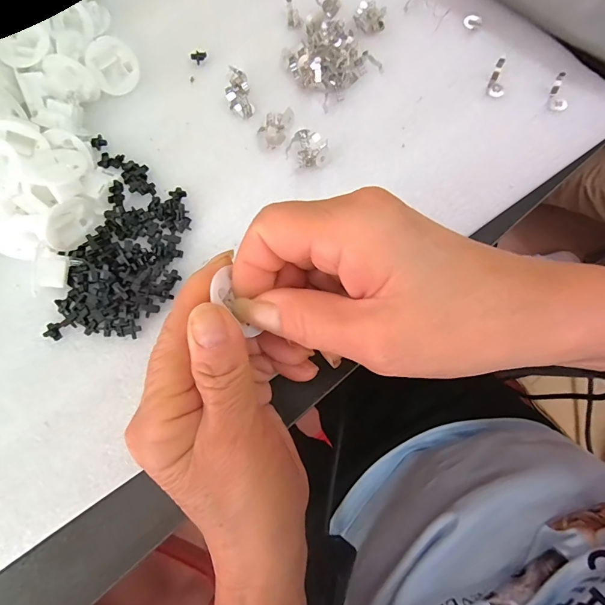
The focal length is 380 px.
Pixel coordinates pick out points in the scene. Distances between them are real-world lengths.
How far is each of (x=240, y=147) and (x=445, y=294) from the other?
181mm

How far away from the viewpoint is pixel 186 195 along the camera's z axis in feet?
0.787

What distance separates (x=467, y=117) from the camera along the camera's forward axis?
248 millimetres

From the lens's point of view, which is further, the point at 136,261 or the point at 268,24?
the point at 268,24

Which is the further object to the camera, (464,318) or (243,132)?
(243,132)

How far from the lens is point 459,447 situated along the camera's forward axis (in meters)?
0.307

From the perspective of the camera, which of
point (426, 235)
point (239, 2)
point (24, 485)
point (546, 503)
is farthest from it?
point (239, 2)

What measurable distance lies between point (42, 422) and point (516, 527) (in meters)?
0.294

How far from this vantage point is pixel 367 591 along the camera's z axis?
25.9cm

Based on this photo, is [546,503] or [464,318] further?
[546,503]

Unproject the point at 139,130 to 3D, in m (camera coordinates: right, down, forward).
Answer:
(-0.109, -0.115, 0.254)

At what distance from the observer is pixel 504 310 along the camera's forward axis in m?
0.132

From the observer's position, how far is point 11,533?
19.9cm

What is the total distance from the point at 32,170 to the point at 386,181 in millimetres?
206

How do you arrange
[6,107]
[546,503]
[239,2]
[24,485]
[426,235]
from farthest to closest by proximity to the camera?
[239,2] > [546,503] > [6,107] > [24,485] > [426,235]

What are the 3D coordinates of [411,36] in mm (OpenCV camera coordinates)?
(76, -185, 264)

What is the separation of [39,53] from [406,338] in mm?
281

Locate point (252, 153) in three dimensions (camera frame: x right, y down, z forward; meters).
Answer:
(-0.032, -0.097, 0.248)

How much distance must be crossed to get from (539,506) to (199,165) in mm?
315

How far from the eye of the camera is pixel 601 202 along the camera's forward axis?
0.816 meters

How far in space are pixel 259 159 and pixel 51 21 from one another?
0.543ft

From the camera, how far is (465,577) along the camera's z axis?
231 mm

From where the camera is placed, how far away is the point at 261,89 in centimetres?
25.9
